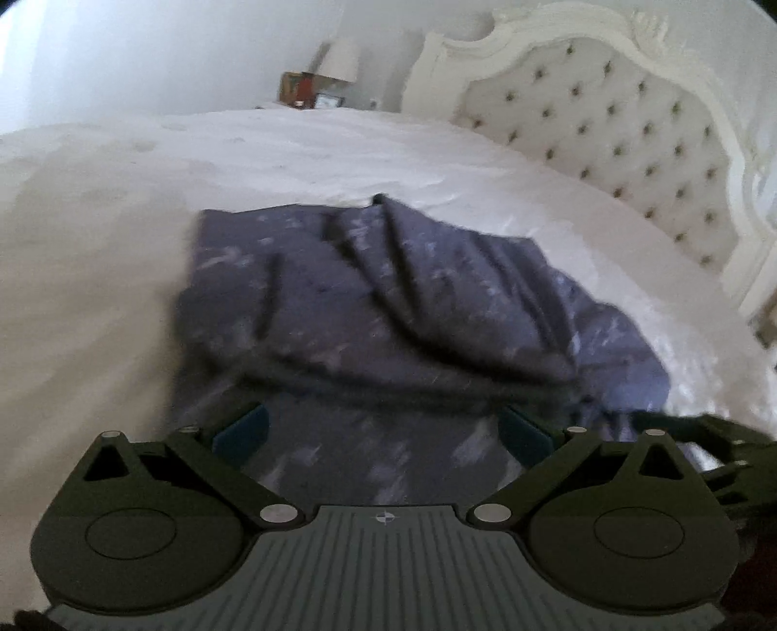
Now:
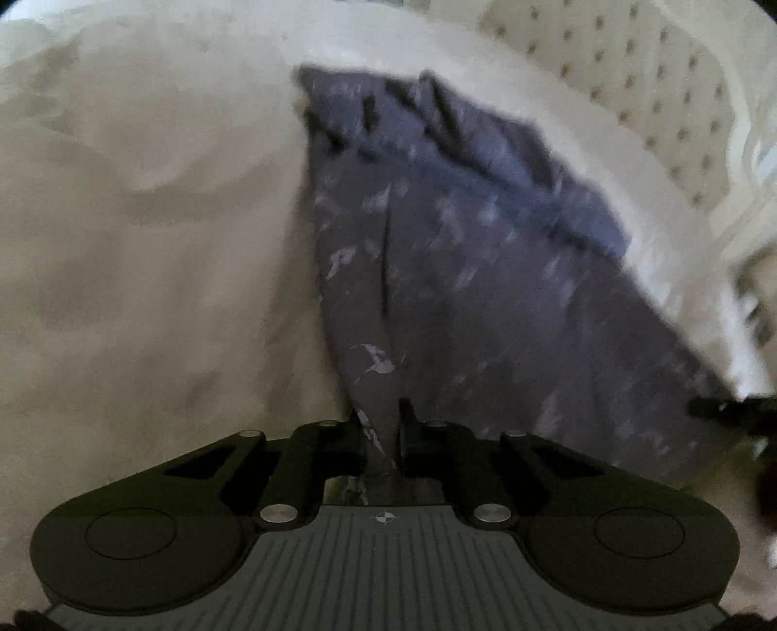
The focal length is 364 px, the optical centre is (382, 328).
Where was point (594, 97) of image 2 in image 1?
[585, 179]
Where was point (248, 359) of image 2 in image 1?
out of view
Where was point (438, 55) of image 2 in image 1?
[403, 162]
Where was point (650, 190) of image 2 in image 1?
[664, 274]
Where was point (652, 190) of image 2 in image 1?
[666, 272]
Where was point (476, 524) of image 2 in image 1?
on the gripper
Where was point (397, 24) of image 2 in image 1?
[361, 133]
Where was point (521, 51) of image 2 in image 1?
[502, 143]
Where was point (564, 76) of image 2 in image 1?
[550, 163]
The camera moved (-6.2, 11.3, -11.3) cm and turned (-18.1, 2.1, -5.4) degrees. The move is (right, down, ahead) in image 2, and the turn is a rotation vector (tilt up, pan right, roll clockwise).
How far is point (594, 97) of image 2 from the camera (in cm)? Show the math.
Same point in image 1: (585, 179)
Lens distortion: too large to triangulate
Depth by eye ≈ 106.3 cm
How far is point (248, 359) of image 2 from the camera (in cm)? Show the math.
Same point in image 1: out of view, so can't triangulate
Depth by eye ≈ 17.0 cm
